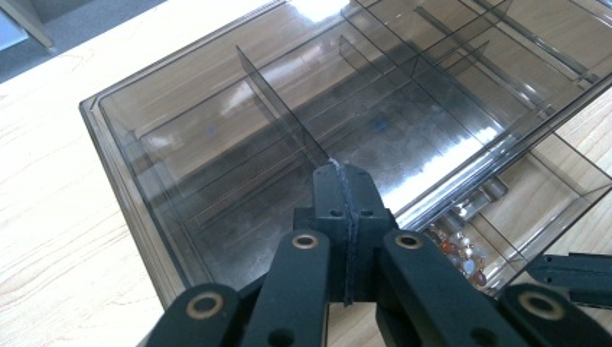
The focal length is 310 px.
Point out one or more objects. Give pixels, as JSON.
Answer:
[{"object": "organizer box", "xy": [217, 136]}]

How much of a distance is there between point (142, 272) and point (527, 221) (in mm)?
263

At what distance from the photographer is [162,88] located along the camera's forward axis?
153 millimetres

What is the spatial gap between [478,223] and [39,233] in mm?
311

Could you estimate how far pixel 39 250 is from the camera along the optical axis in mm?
221

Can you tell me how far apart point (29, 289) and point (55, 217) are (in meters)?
0.050

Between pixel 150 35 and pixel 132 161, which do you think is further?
pixel 150 35

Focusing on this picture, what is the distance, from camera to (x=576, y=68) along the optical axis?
16.3cm

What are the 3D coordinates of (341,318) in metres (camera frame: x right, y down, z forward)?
(0.022, 0.090, 0.193)

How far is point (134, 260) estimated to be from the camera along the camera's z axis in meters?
0.214

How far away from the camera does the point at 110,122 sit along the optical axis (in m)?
0.142

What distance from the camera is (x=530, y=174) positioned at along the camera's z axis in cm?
22.3

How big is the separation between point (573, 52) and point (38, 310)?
354 millimetres

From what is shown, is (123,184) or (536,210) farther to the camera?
(536,210)

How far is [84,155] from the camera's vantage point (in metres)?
0.249

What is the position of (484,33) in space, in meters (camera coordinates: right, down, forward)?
(0.109, -0.085, 0.190)

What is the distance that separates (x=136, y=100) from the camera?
14.9cm

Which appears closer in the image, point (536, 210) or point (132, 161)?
point (132, 161)
